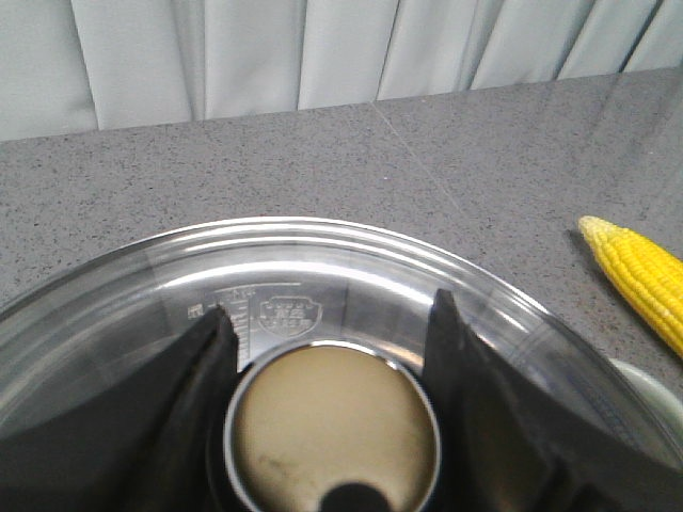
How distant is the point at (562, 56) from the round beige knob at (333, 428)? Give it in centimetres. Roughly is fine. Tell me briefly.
About 67 cm apart.
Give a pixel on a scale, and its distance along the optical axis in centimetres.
I'd need a view that shows the scale, and this one doesn't.
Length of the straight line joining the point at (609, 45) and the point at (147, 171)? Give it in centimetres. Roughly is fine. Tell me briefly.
The distance is about 59 cm.
